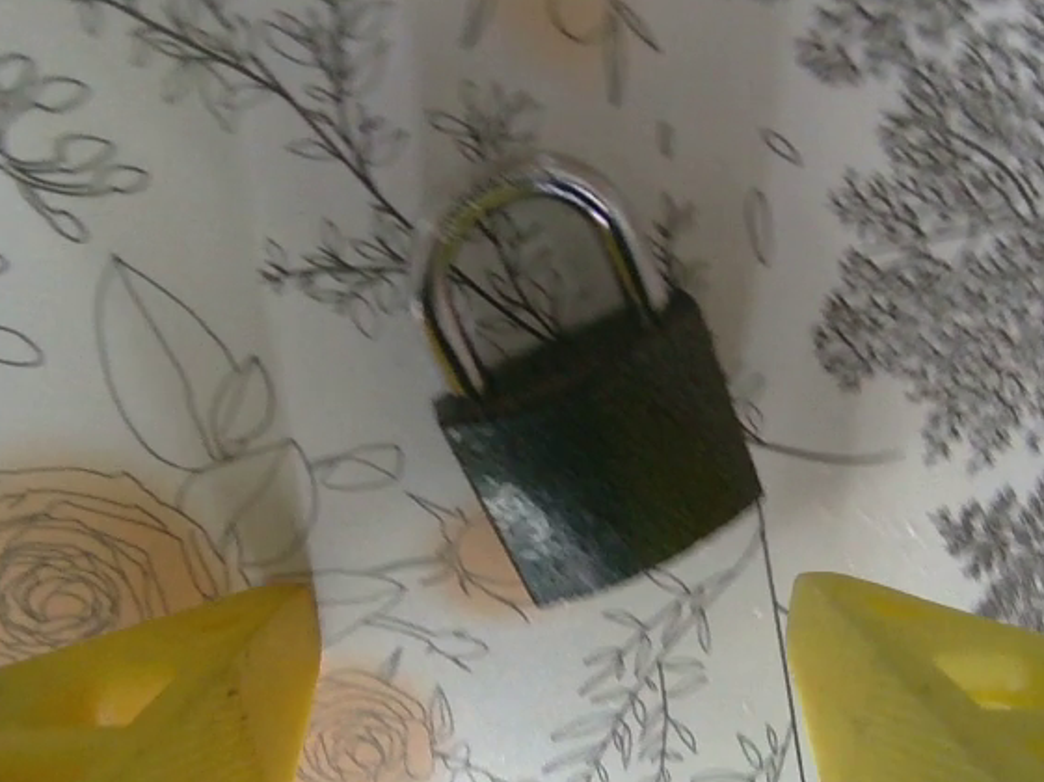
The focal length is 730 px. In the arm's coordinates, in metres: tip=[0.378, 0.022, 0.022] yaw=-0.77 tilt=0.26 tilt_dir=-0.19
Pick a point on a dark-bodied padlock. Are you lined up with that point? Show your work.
Dark-bodied padlock: pixel (602, 451)
Spot straight below the gripper: (543, 584)
Gap right in the picture ≈ 0.004 m
Gap up in the picture ≈ 0.026 m
Picture right, in the arm's axes = (cos(yaw), sin(yaw)) = (cos(-0.77), sin(-0.77)) = (0.718, -0.696)
Picture up, in the arm's axes = (-sin(yaw), cos(yaw)) = (0.696, 0.718)
Move = gap right × picture right + gap up × picture up = 0.004 × (0.718, -0.696) + 0.026 × (0.696, 0.718) = (0.021, 0.016) m
New position = tip + move = (0.378, 0.022) + (0.021, 0.016) = (0.399, 0.038) m
Distance to move = √(0.021² + 0.016²) = 0.026 m
Lined up (within 0.02 m)? 0.026 ≥ 0.02, so no
